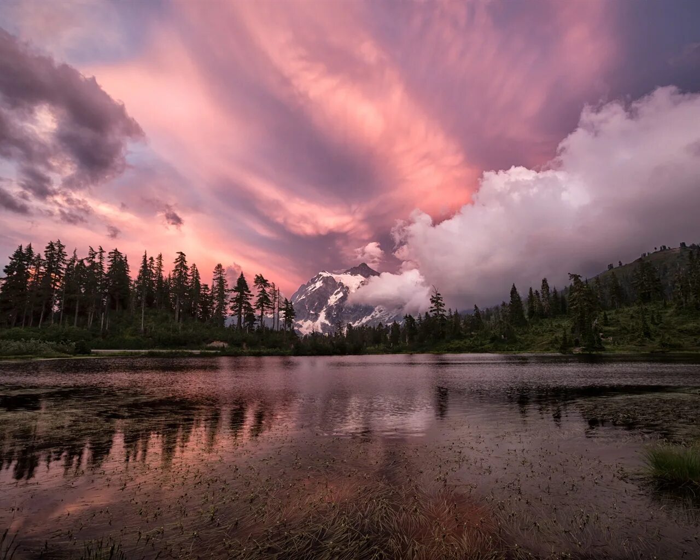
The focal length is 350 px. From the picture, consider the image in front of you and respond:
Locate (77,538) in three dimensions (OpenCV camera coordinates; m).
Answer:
(-7.28, 6.90, 9.46)

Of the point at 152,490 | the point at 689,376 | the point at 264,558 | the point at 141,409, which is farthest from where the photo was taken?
the point at 689,376

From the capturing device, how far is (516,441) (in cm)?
1967

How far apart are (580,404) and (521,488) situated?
71.2 ft

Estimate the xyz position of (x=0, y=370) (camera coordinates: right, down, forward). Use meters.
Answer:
(-55.64, 14.40, 56.38)

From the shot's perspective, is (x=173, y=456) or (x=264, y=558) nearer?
(x=264, y=558)

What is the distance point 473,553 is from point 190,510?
27.9ft

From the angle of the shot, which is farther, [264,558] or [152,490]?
[152,490]

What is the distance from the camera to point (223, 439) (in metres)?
20.2

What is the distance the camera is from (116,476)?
14336 mm

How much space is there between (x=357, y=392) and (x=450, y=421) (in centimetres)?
1593

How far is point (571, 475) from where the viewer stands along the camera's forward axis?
14.3 m

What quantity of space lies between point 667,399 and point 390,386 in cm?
2654

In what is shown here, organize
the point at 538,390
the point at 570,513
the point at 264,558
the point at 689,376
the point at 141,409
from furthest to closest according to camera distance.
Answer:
the point at 689,376 → the point at 538,390 → the point at 141,409 → the point at 570,513 → the point at 264,558

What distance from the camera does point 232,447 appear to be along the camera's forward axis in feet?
61.5

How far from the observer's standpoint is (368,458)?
1694cm

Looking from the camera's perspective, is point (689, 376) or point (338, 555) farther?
point (689, 376)

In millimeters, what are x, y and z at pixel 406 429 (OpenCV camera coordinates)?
(3621, 9627, 22891)

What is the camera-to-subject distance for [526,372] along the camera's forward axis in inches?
2343

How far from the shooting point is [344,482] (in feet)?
45.1

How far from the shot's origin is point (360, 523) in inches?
404

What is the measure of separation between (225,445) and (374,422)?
10.3 metres

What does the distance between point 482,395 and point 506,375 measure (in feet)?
69.2
